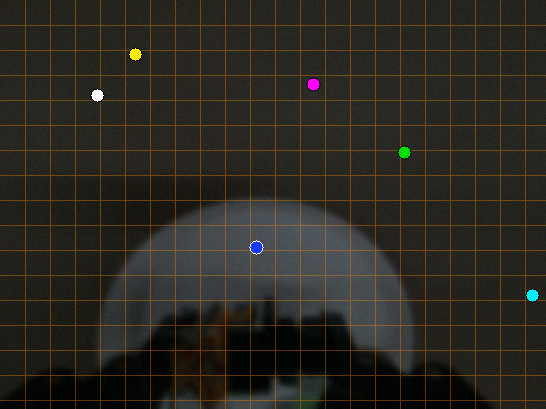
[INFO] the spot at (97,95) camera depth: 18.4 cm.
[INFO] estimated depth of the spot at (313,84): 19.1 cm.
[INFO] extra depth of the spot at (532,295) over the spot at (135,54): 3.7 cm.
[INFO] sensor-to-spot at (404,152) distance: 20.0 cm.
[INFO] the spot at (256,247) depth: 19.7 cm.
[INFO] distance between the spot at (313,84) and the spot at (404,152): 6.8 cm.
